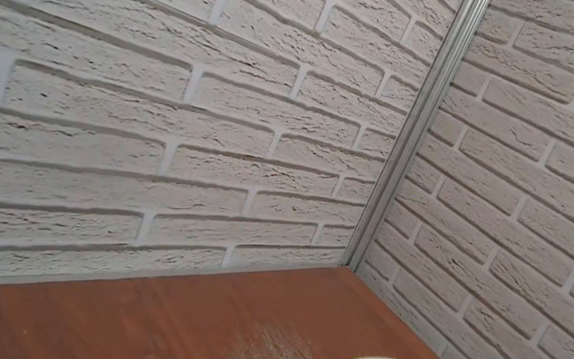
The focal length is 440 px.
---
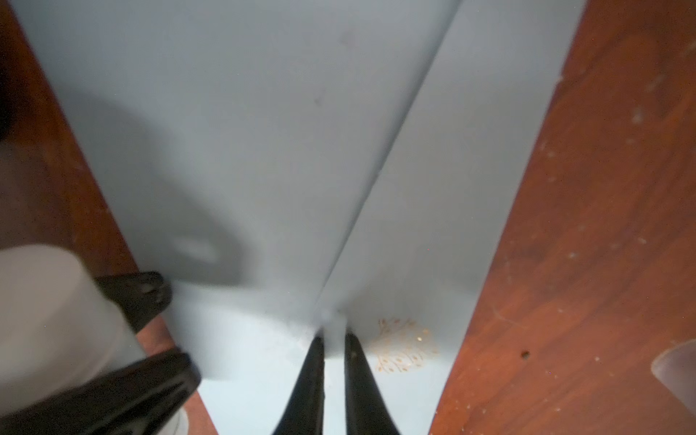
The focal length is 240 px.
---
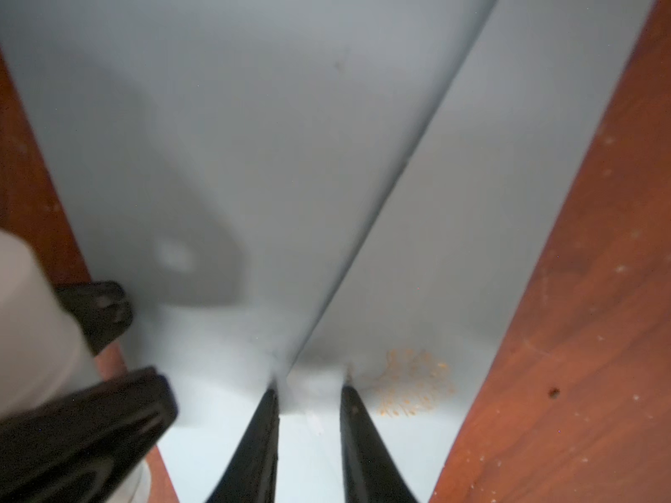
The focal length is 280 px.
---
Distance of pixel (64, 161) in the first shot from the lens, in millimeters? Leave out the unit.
535
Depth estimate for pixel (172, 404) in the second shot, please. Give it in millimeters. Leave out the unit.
63
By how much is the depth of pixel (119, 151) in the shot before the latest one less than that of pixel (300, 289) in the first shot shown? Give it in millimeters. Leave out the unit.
651
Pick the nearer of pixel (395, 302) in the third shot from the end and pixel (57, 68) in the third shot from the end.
pixel (57, 68) in the third shot from the end
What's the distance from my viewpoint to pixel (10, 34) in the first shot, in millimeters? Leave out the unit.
459
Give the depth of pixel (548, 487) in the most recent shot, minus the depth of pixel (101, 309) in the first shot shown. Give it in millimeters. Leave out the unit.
-396
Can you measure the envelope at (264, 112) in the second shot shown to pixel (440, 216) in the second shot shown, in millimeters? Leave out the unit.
51
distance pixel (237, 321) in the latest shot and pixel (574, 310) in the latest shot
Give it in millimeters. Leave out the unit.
93
